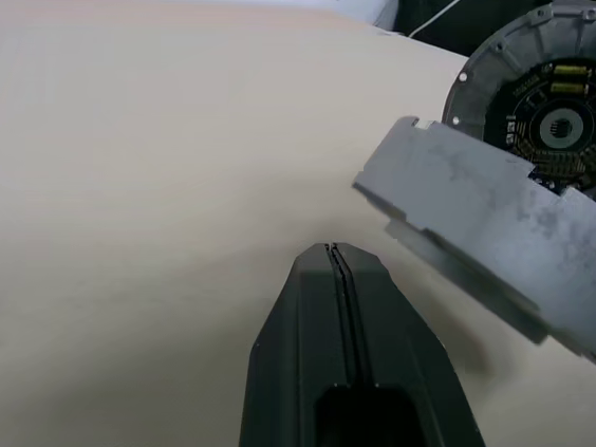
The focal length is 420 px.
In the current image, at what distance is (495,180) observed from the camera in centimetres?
10.0

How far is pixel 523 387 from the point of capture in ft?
0.46

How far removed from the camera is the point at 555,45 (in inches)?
4.94

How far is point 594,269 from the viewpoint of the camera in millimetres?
91

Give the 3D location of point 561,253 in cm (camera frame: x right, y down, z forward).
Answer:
(6.0, 0.7, 9.3)

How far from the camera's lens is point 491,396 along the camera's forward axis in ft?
0.44

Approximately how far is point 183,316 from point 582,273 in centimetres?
11.5

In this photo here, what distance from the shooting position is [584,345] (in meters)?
0.09

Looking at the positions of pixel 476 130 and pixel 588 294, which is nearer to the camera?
pixel 588 294

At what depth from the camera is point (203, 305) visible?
14.5 centimetres

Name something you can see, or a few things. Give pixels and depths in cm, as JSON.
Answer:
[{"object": "grey plate", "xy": [497, 234], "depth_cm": 9.7}]

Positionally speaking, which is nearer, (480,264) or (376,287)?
(376,287)

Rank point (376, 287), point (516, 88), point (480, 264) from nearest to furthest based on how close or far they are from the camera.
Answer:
1. point (376, 287)
2. point (480, 264)
3. point (516, 88)

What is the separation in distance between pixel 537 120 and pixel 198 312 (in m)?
0.13

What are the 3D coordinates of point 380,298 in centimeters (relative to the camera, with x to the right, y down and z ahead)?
(1.4, 1.3, 7.2)

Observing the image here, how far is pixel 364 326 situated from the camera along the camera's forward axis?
66mm

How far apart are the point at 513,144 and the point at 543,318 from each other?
0.244 feet
